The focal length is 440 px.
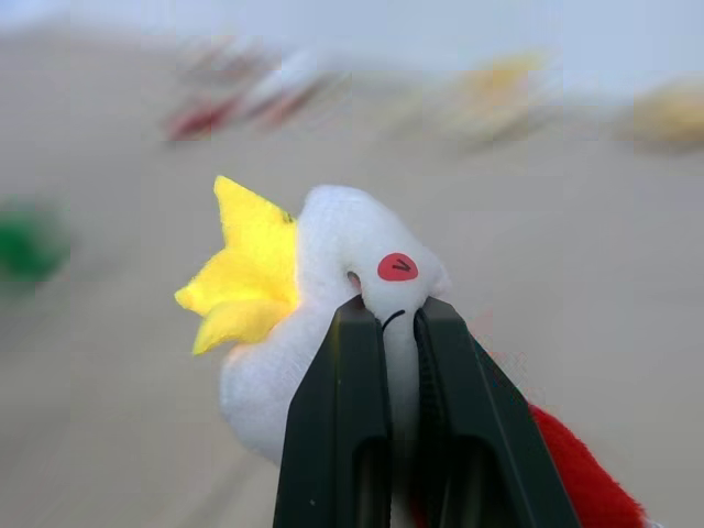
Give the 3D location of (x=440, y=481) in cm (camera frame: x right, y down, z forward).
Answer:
(1.4, 3.2, 6.3)

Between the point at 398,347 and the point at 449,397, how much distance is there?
0.015 meters

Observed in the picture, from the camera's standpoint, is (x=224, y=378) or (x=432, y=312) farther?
(x=224, y=378)

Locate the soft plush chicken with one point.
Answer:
(326, 319)

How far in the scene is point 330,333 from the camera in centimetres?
7.5

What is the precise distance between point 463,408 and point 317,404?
2.1 cm

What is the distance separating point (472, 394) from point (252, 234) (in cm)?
8.5

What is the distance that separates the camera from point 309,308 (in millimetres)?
105

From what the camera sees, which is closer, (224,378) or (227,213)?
(224,378)

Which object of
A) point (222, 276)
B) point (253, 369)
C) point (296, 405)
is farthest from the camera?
point (222, 276)

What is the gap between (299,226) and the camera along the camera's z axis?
0.124m

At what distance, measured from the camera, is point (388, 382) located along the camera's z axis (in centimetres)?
7.3

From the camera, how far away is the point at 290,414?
63mm

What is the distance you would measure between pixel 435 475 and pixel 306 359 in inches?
1.54

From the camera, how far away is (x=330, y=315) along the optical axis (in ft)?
0.326

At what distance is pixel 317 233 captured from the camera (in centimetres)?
11.7

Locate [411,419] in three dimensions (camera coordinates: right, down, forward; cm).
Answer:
(1.1, 2.5, 7.1)

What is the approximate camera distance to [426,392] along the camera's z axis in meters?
0.069
